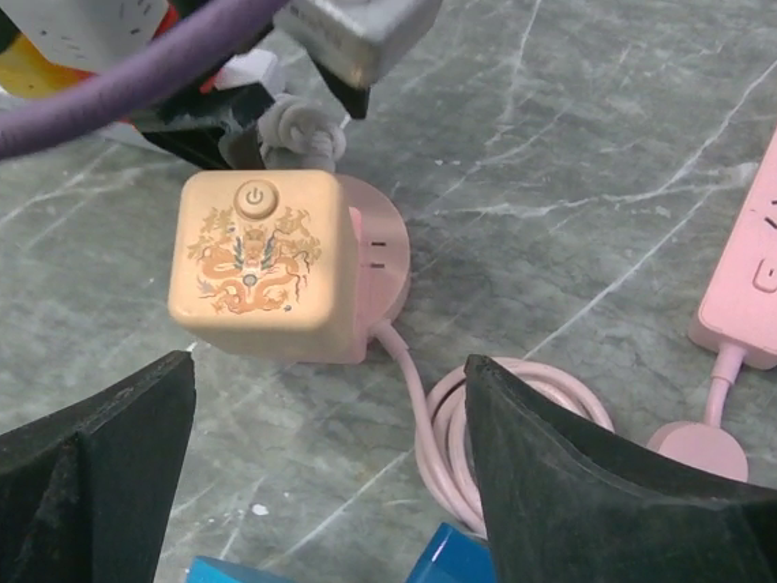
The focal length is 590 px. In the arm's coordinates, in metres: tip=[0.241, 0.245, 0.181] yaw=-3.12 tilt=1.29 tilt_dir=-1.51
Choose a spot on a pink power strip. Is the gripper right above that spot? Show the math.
Pink power strip: pixel (766, 281)
Where the gripper would land: (393, 462)
Offset right in the image: about 0.185 m
Offset up in the image: about 0.076 m
Image right, in the arm's axes = (cos(yaw), sin(yaw)) = (cos(-3.12), sin(-3.12)) = (-1.000, -0.022)
Image up, in the arm's axes = (-sin(yaw), cos(yaw)) = (0.022, -1.000)
Move = offset right * image right + offset up * image up = 0.185 * (-1.000, -0.022) + 0.076 * (0.022, -1.000) = (-0.183, -0.080) m
Goal = tip + move = (0.241, 0.245) + (-0.183, -0.080) = (0.058, 0.165) m
Distance to move = sqrt((-0.183)^2 + (-0.080)^2) = 0.200 m
Lined up (within 0.02 m)? 0.200 >= 0.02, so no
